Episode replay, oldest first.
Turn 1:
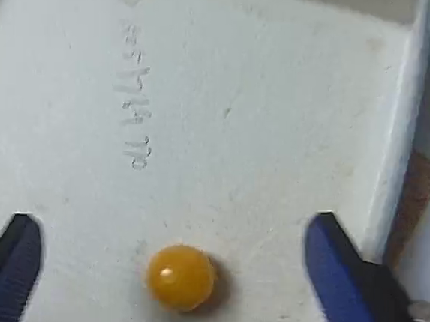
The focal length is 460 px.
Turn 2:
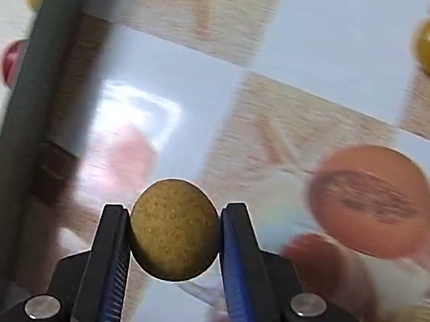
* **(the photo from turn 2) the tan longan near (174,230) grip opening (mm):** 22
